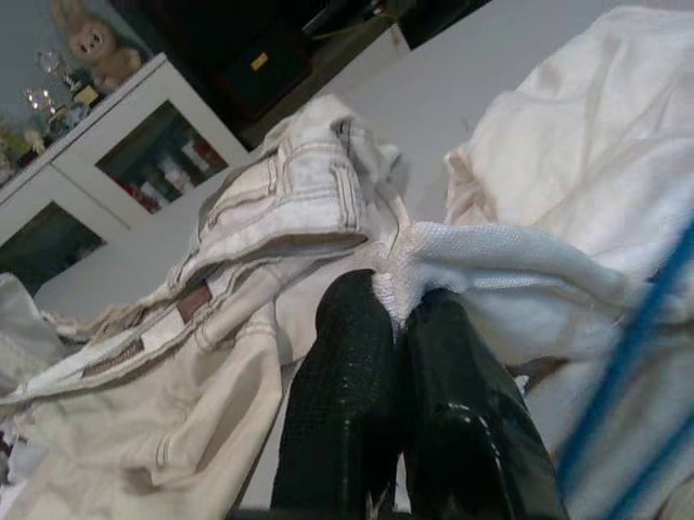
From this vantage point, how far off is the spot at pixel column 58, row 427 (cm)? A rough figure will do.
The depth is 39 cm.
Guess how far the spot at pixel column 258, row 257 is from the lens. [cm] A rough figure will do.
Maybe 36 cm.
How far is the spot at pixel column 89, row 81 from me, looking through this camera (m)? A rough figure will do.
I'd say 1.34 m.
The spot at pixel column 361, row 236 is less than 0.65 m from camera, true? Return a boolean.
True
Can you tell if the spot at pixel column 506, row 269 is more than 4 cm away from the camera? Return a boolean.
True
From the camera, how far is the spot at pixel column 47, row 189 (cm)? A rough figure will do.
Depth: 110 cm.
